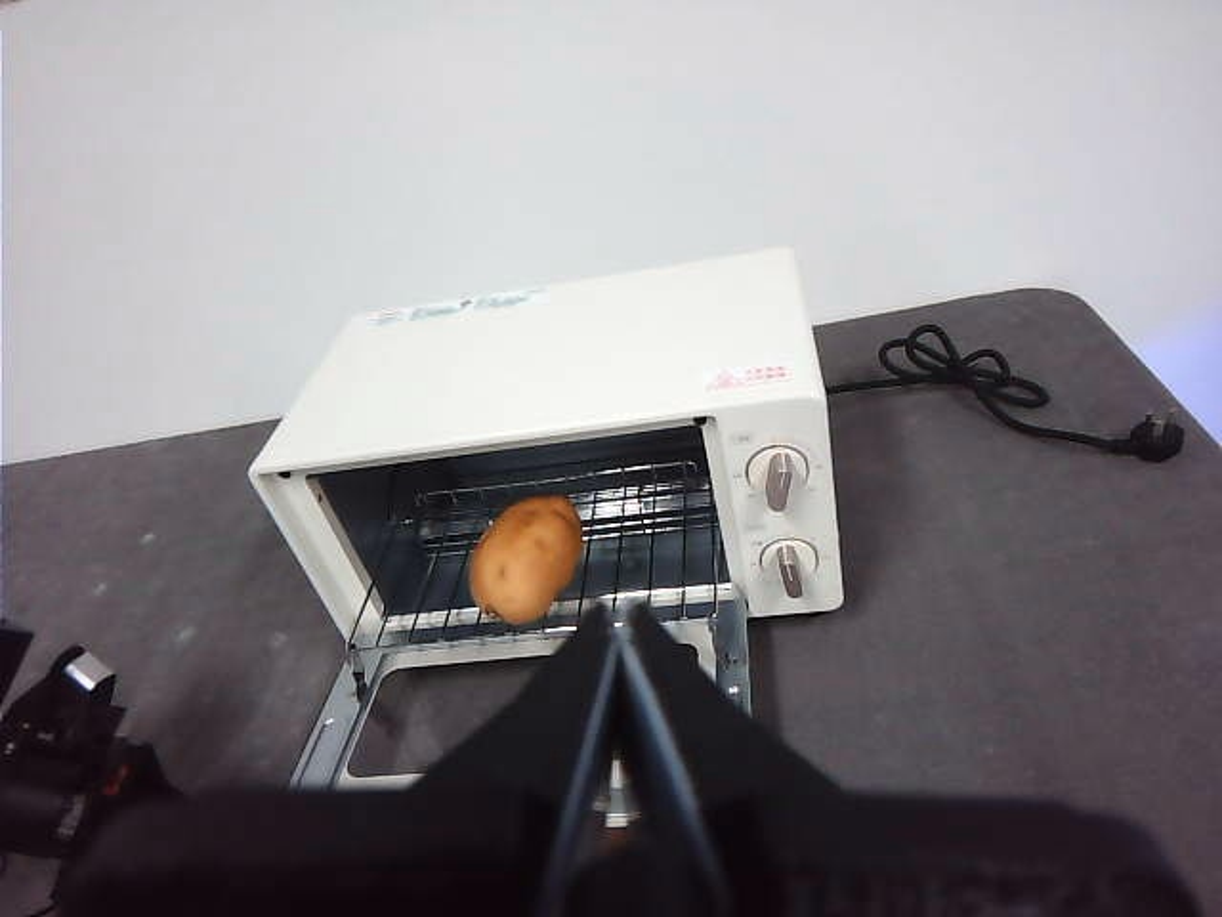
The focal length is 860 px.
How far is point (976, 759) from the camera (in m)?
0.51
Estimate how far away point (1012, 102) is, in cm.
81.3
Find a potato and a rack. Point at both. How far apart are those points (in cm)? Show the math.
Potato: pixel (527, 553), depth ≈ 54.2 cm
Rack: pixel (652, 530), depth ≈ 65.2 cm
Offset across the image ≈ 8.2 cm
Depth offset = 65.2 - 54.2 = 11.0 cm
Distance = √(offset across the image² + depth offset²) = √(8.2² + 11.0²) = 13.7 cm
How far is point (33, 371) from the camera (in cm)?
96.7
